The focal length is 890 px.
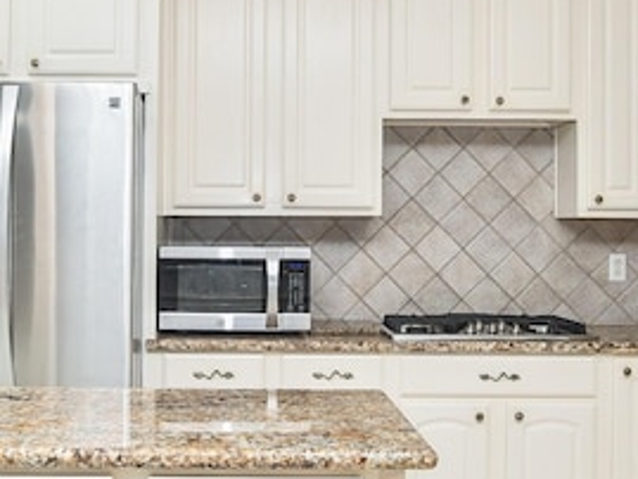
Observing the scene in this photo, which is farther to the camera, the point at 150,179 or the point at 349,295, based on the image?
the point at 349,295

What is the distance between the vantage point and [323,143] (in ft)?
10.9

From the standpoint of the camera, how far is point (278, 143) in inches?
130

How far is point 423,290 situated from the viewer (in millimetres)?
3678

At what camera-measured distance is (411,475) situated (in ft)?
10.1

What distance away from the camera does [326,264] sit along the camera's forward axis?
3.66 meters

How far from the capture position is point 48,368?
2.84m

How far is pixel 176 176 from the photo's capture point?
3289 mm

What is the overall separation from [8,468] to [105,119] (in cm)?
150

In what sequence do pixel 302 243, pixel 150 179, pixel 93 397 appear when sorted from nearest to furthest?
pixel 93 397
pixel 150 179
pixel 302 243

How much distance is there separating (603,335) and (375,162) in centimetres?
105

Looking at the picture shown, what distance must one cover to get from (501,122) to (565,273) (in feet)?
2.31

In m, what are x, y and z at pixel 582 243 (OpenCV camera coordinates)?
(1.07, 0.01, 3.71)

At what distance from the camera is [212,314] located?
10.4 ft

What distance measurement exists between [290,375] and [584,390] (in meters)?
1.02

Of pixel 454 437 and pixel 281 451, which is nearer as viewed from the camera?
pixel 281 451

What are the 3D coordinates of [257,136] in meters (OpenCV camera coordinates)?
(-0.23, -0.39, 3.30)

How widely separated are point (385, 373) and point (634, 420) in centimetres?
87

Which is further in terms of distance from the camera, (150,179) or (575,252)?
(575,252)

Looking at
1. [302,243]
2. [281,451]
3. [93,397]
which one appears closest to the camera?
[281,451]

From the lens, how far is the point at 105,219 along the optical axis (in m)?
2.83

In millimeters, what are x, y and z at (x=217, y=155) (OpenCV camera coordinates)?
(-385, -316, 3297)

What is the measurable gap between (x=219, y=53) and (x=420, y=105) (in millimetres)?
778
